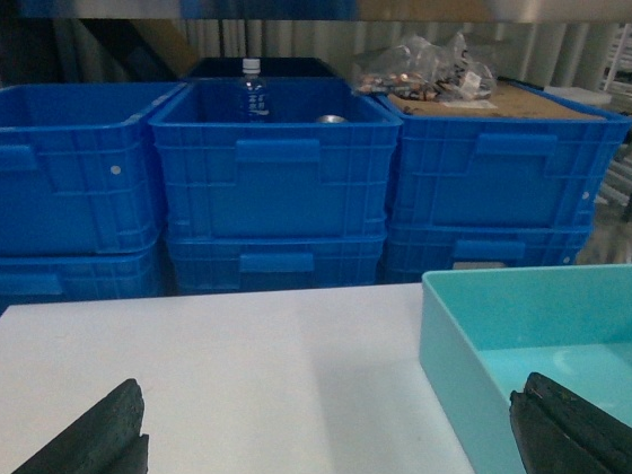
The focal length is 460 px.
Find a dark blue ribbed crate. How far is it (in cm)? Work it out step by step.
Pixel: (462, 172)
Edge pixels: (397, 157), (611, 159)
Size in pixels = sqrt((611 - 397)^2 + (159 - 157)^2) = 214 px
Real size ≈ 30.6 cm
Distance = focal length * real size / size in pixels = 460 * 30.6 / 214 = 65.8 cm
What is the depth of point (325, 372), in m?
0.476
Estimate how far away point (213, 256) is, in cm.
64.0
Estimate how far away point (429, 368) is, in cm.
45.5
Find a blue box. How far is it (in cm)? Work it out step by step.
Pixel: (287, 177)
Edge pixels: (161, 161), (390, 156)
Size in pixels = sqrt((390 - 161)^2 + (161 - 156)^2) = 229 px
Real size ≈ 29.2 cm
Distance = focal length * real size / size in pixels = 460 * 29.2 / 229 = 58.7 cm
